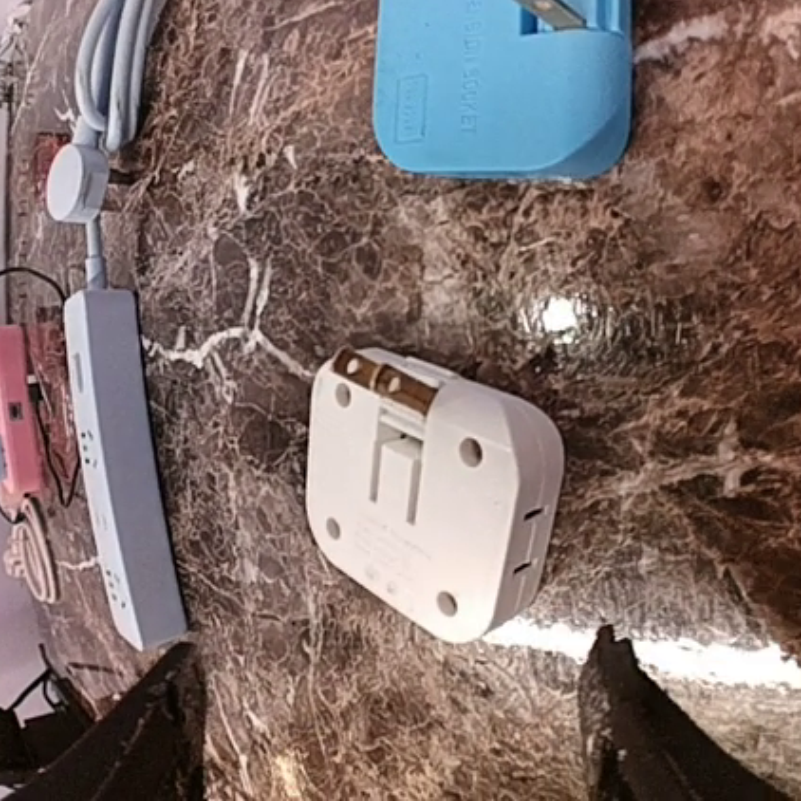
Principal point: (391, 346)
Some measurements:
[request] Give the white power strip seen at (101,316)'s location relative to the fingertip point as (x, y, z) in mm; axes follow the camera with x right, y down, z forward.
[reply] (-132, -66, 182)
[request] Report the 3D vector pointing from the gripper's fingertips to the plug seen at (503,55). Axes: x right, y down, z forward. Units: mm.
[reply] (20, -105, 15)
